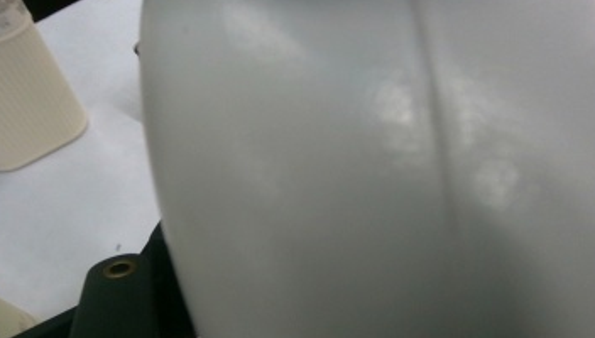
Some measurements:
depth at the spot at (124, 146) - 0.35m.
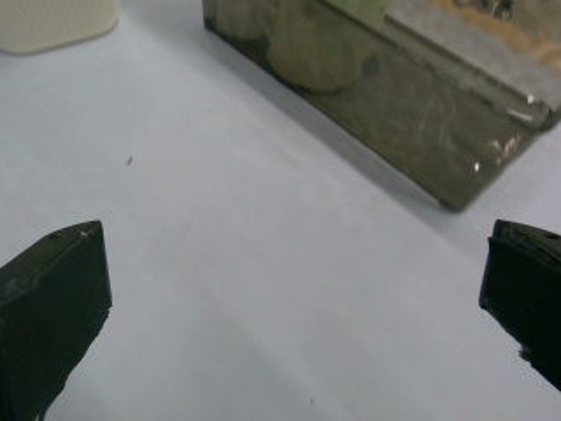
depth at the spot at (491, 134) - 0.19m.
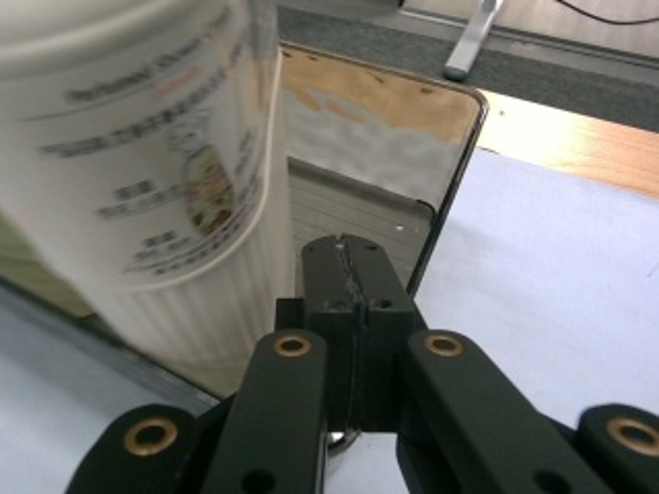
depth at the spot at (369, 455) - 0.18m.
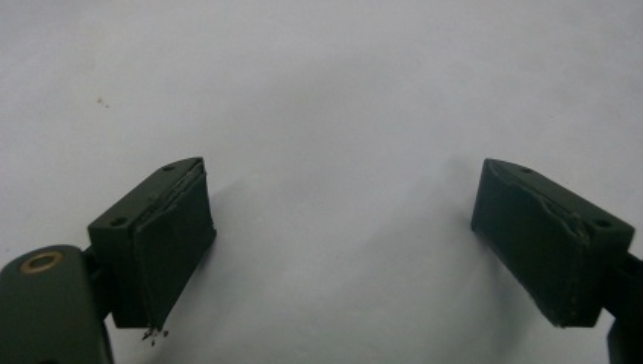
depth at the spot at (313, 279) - 0.10m.
